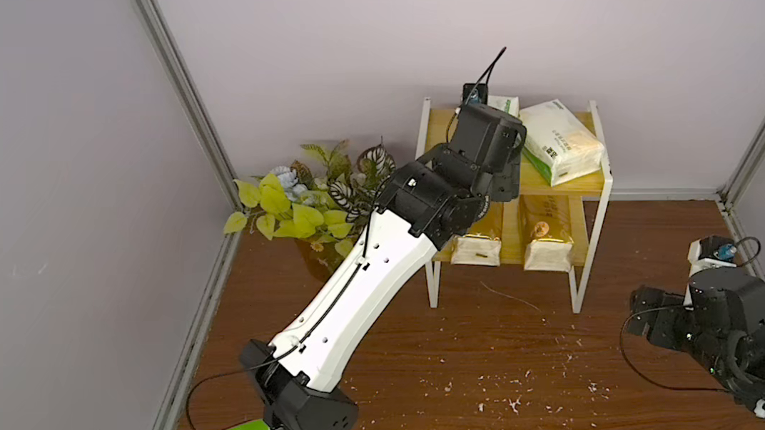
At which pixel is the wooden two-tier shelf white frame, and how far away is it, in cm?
(554, 227), 84.6 cm
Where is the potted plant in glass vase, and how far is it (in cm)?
(312, 198), 93.7 cm
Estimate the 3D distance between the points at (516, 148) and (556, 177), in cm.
11.3
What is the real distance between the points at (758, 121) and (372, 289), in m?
1.003
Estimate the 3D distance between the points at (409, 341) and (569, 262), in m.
0.341
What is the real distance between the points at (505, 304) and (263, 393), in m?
0.616
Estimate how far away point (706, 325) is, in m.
0.522
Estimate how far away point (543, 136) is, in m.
0.784
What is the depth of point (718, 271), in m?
0.532
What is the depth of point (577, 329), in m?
1.009
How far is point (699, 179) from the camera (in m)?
1.214
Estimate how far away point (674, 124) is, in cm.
108.2
